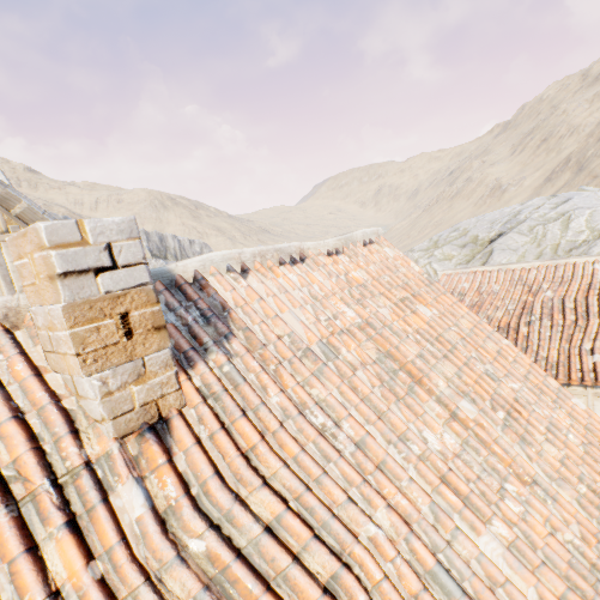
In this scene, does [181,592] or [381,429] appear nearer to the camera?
[181,592]

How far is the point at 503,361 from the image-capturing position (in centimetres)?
481

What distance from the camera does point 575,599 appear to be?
2509 millimetres

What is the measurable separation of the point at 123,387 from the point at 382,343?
2567 millimetres

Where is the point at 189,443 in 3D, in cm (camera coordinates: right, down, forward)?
(-66, 87, 227)

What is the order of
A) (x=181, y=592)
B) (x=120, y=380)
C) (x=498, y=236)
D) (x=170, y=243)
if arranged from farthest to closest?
(x=170, y=243) > (x=498, y=236) > (x=120, y=380) > (x=181, y=592)

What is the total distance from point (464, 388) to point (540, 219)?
19.5 m

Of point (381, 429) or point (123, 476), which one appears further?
point (381, 429)

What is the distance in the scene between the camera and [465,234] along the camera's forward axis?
70.4ft

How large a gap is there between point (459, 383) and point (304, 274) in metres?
2.05

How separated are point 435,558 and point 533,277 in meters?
8.70

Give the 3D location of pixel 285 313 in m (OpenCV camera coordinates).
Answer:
(-0.13, 0.14, 3.65)

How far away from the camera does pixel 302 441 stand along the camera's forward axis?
2662 millimetres

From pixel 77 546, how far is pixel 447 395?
3.31m

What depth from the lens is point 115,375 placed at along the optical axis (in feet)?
7.07

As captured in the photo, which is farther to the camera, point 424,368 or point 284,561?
point 424,368

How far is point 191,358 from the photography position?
9.13 feet

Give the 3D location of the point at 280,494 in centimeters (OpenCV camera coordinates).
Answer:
(-12, 122, 230)

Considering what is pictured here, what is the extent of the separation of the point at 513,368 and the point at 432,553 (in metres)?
3.15

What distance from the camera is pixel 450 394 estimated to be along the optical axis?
3.82m

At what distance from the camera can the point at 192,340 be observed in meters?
2.96

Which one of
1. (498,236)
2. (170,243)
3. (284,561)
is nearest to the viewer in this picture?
(284,561)

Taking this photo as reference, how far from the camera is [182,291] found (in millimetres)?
3289
